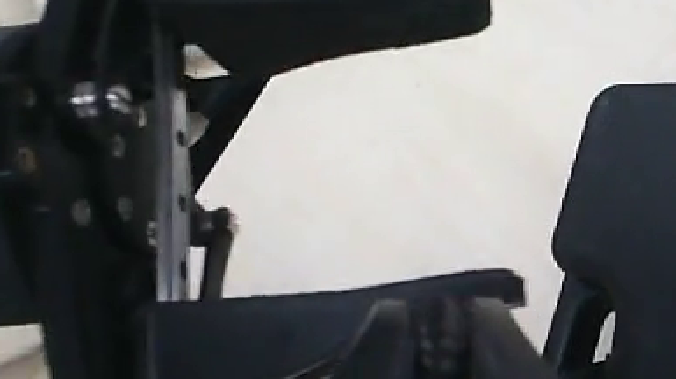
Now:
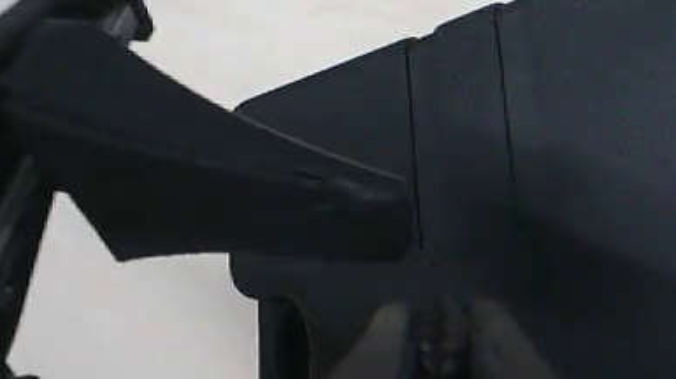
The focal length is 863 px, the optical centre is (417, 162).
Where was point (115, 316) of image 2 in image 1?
[389, 273]
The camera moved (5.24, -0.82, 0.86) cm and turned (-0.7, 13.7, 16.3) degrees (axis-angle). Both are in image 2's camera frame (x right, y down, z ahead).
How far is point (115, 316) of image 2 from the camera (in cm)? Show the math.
In image 1: (389, 273)
Lens distortion: small
With the camera's turn undone = (389, 273) rotated by (0.7, -13.7, -16.3) degrees = (212, 299)
Disparity in x = 212 − 115 = 97 px
Pixels from centre = 212 − 417 = -205 px
Depth = (focal length × move right − pixels from centre × move ahead) ÷ disparity = (863 × 5.24 − (-205) × 0.86) ÷ 97 = (4522.12 − (-176.3)) ÷ 97 = 4698.42 ÷ 97 = 48.4 cm
